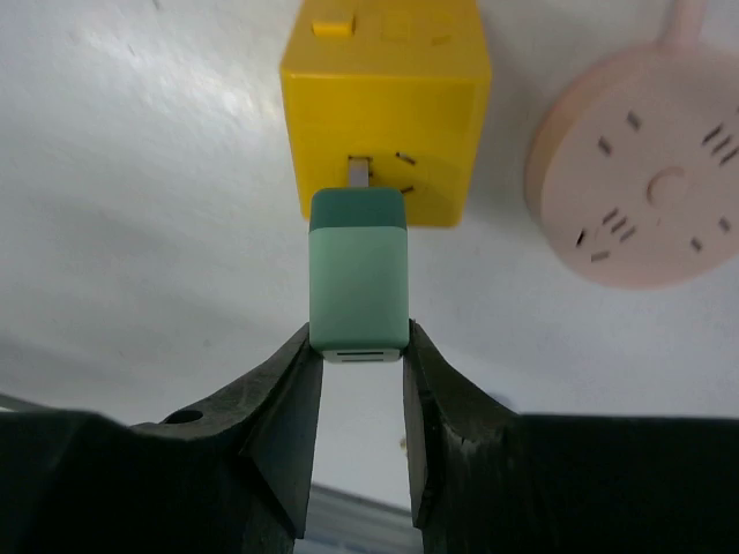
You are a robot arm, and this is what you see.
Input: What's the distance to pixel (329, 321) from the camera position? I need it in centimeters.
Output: 11.7 cm.
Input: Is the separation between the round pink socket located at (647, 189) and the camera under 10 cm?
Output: No.
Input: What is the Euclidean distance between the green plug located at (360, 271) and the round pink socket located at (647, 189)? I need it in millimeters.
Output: 134 mm.
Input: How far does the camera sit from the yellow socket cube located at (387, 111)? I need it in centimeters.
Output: 12.1 cm.
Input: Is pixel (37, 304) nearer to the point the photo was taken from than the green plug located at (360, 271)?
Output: No.
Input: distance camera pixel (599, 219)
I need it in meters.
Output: 0.189 m.
